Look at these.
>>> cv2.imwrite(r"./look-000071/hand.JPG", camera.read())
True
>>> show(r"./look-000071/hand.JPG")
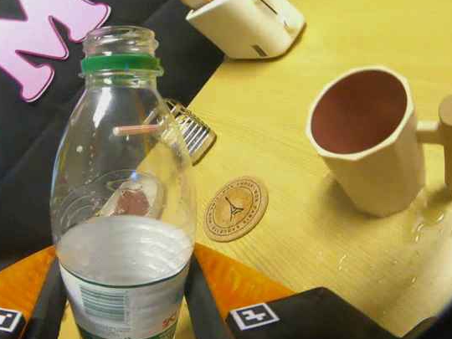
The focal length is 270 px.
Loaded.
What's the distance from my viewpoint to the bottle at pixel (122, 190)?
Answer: ~8.7 centimeters
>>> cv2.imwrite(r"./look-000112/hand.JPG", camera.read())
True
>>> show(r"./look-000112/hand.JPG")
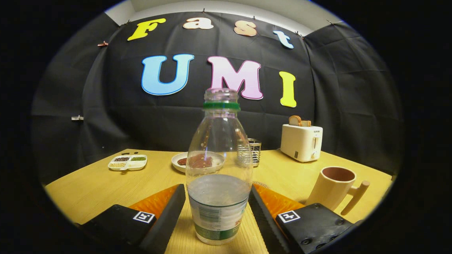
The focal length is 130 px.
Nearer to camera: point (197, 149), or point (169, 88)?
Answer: Point (197, 149)
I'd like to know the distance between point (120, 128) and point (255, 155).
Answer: ~72.7 centimeters
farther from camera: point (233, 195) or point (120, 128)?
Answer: Point (120, 128)
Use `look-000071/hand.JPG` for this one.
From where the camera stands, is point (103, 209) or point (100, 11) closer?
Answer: Point (103, 209)
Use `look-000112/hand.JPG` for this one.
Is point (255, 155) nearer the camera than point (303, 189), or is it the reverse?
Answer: Point (303, 189)
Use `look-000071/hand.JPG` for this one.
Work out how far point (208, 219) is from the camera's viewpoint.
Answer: ~36.1 centimeters
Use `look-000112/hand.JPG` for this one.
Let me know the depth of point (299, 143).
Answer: ~47.7 centimeters
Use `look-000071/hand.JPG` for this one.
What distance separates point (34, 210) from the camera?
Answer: ~57.0 centimeters
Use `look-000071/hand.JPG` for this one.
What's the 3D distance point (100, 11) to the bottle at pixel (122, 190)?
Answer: ~69.7 centimeters
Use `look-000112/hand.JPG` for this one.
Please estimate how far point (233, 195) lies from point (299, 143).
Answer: ~48.0 centimeters
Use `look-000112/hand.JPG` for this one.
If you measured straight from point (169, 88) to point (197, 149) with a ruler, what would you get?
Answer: ~62.4 centimeters
